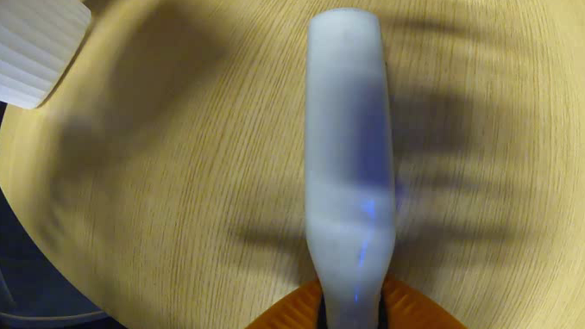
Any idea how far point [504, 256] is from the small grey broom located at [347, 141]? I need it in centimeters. That's roughly 11.5 cm.
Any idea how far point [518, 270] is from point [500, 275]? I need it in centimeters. That's roughly 1.2 cm.
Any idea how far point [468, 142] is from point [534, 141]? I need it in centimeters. That's roughly 4.4 cm.
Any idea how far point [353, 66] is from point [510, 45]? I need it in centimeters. That's roughly 11.9 cm.
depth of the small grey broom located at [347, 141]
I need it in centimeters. Roughly 9.7 cm from the viewpoint.
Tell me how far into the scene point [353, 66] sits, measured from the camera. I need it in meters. 0.102 m or so.
